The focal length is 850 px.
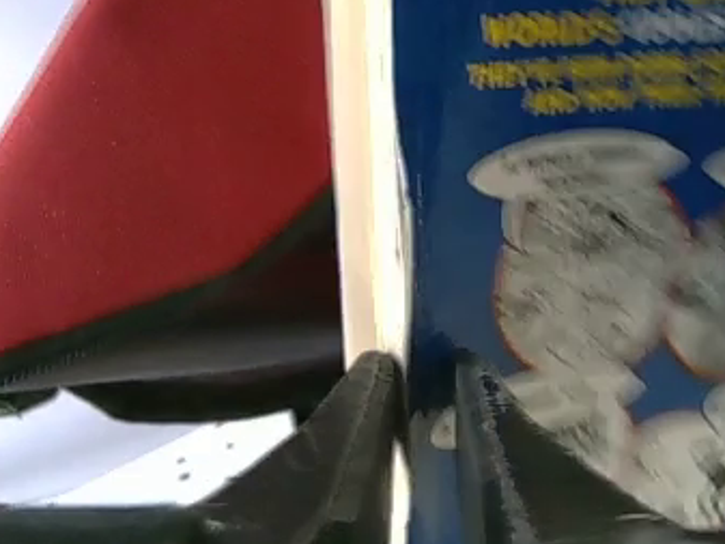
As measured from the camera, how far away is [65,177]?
187 mm

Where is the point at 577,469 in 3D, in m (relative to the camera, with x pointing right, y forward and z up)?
(0.023, 0.090, -0.021)

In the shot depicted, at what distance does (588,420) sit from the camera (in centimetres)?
16.7

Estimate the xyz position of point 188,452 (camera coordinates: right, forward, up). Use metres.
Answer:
(-0.095, 0.476, -0.099)

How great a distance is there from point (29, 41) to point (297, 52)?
1.606ft

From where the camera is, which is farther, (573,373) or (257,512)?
(573,373)

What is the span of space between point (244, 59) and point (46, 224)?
0.056 m

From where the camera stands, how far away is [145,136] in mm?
189

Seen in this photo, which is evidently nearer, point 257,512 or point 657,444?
point 257,512

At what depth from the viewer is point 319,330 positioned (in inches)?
9.64

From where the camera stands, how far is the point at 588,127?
156 mm

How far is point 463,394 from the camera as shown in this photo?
0.120 metres

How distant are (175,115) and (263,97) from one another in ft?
0.065

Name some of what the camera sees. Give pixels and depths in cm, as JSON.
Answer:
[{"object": "blue-covered book", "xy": [633, 170], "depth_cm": 16.0}]

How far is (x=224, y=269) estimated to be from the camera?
0.665 ft

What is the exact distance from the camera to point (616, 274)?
16.3 centimetres

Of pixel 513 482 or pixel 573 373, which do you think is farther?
pixel 573 373

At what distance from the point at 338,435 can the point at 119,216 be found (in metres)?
0.108
